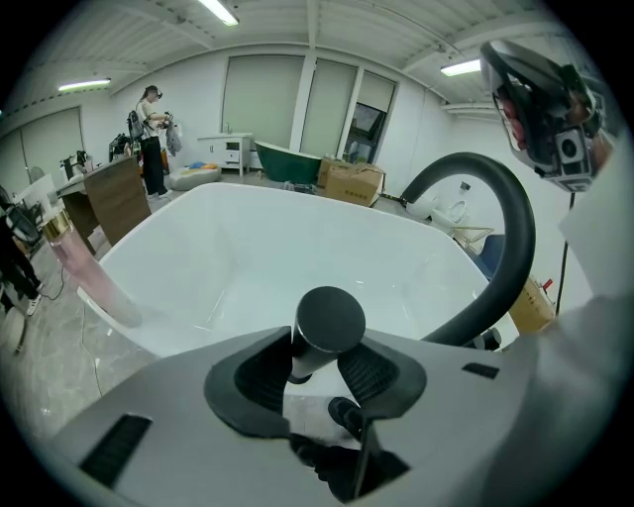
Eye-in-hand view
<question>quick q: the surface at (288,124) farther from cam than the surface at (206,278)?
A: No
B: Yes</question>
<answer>B</answer>
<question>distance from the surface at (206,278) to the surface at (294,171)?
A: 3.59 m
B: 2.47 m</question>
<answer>B</answer>
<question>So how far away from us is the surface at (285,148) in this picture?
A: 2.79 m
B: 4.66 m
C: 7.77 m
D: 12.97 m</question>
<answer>A</answer>
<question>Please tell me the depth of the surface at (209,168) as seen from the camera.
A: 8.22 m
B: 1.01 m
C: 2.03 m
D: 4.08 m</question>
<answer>C</answer>
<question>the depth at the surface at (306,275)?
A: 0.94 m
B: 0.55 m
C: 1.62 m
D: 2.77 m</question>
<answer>A</answer>
